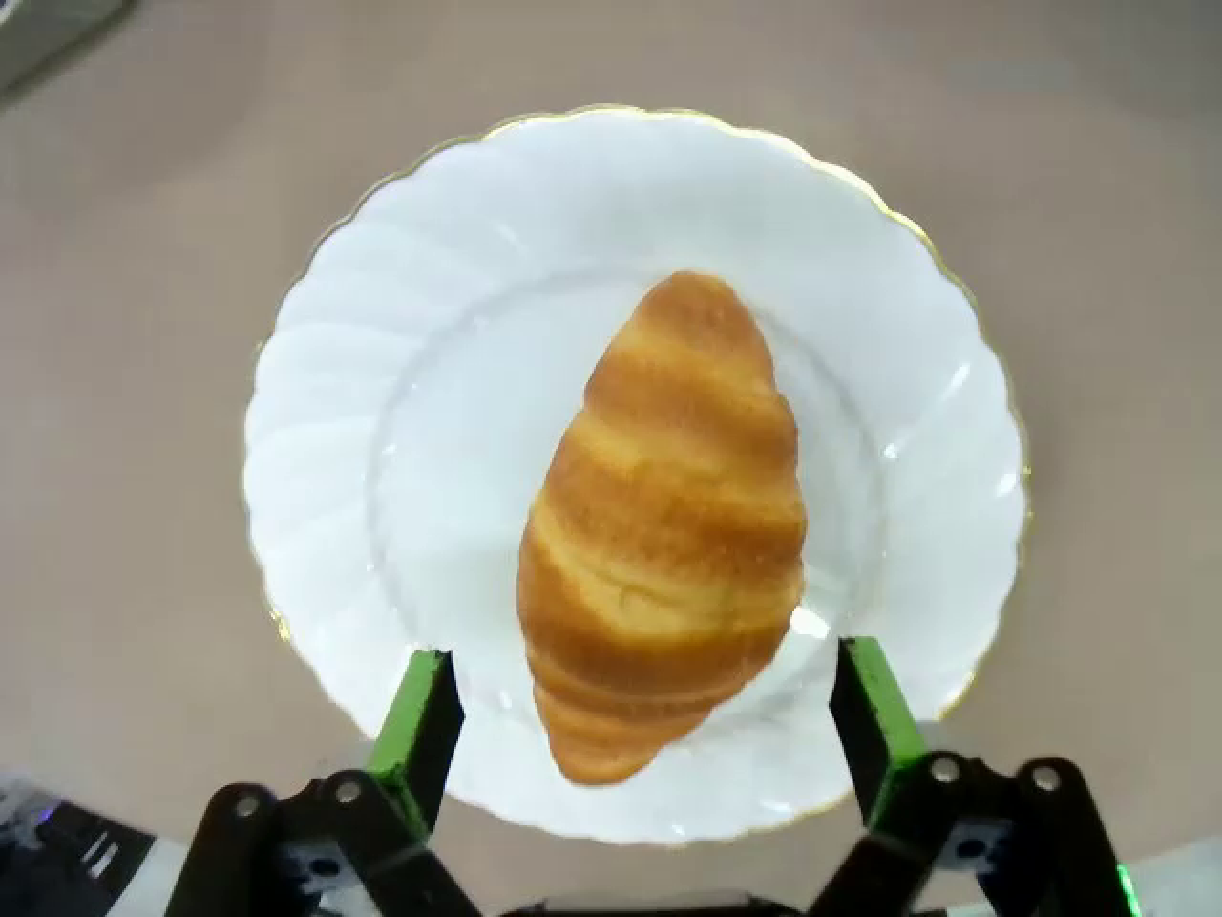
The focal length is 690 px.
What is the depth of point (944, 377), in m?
0.153
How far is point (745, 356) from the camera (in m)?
0.144
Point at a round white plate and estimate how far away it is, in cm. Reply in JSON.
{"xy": [447, 323], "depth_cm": 16.9}
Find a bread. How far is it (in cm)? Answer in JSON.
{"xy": [659, 562], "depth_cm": 14.2}
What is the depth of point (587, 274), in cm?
16.1
